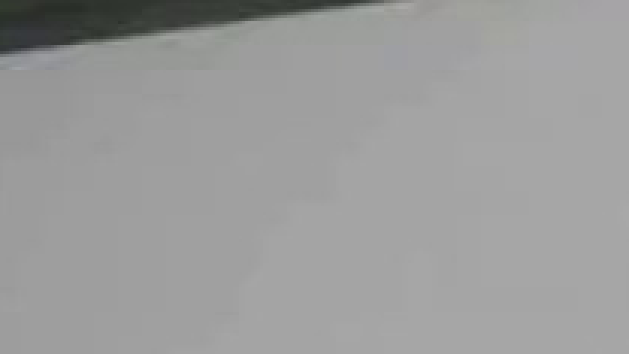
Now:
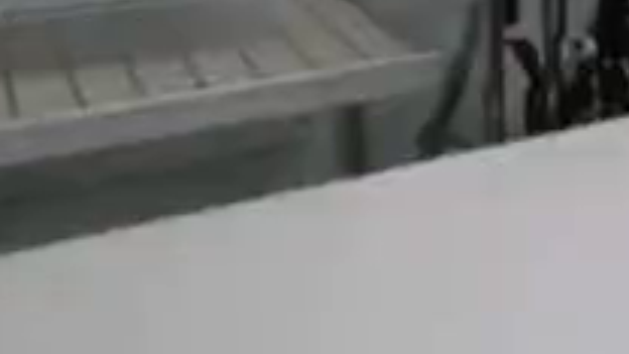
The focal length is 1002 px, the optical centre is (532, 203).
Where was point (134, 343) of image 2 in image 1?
[301, 174]
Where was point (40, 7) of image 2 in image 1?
out of view
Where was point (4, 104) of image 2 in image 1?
out of view
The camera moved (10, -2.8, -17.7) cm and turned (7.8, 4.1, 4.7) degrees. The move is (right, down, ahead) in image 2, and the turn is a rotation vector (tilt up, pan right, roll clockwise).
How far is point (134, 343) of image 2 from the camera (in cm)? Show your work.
Match in image 1: (301, 174)
Lens distortion: small
Without the rotation = (301, 174) rotated by (-7.8, -4.1, -4.7) degrees = (226, 334)
Disparity in x = 226 − 134 = 92 px
Pixels from centre = 226 − 532 = -306 px
Depth = (focal length × move right − pixels from centre × move ahead) / disparity = (1002 × 10 − (-306) × (-17.7)) / 92 = (10020 − 5416.2) / 92 = 4603.8 / 92 = 50.0 cm
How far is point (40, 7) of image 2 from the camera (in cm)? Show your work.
Match in image 1: out of view, so can't triangulate
Depth ≈ 123.8 cm
